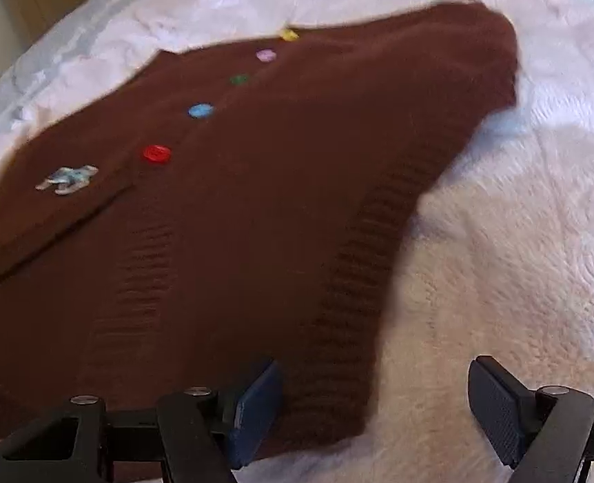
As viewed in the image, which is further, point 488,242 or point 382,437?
point 488,242

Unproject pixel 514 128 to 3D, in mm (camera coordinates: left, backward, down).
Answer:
(-162, -356, -86)

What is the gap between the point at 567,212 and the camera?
279 mm

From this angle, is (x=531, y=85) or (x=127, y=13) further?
(x=127, y=13)

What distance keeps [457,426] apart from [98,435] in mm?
175

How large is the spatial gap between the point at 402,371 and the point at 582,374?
8.8 cm

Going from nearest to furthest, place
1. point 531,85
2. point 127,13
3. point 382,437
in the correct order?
point 382,437 → point 531,85 → point 127,13

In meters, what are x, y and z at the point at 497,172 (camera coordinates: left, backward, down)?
(-0.135, -0.326, -0.047)

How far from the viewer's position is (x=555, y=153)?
0.322 meters

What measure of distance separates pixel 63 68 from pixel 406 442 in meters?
0.972

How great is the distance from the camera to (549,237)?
0.888ft

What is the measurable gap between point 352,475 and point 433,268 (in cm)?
12.7

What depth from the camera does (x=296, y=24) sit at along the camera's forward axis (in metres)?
0.711

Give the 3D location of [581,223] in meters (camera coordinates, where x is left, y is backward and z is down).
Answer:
(-0.166, -0.269, -0.010)

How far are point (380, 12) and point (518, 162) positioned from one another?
404 mm

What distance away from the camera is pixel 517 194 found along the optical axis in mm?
305

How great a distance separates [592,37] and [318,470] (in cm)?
47.4

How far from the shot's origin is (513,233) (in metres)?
0.282

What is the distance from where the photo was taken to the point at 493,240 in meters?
0.284

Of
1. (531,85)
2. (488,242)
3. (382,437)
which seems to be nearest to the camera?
(382,437)

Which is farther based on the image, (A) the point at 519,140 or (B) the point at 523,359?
(A) the point at 519,140

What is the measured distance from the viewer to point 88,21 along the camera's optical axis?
43.45 inches

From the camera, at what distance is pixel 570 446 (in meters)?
0.068
